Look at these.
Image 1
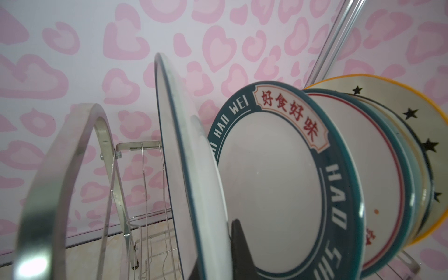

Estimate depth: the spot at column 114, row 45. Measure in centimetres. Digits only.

25.2

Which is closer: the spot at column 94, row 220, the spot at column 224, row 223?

spot at column 224, row 223

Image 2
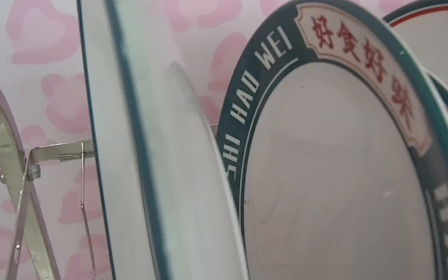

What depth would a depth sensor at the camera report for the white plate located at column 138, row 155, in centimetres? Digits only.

7.2

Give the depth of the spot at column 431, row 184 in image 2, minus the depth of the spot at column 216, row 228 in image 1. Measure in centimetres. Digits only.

3.7

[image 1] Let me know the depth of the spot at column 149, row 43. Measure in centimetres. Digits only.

26.8

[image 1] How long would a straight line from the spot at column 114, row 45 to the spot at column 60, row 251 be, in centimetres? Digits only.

28.2

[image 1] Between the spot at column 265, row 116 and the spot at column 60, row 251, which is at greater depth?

spot at column 265, row 116

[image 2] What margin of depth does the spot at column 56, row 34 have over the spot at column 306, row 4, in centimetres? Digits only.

18.4

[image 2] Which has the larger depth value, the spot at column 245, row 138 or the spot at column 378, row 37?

spot at column 245, row 138

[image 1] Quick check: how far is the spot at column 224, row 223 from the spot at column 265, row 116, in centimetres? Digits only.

11.0

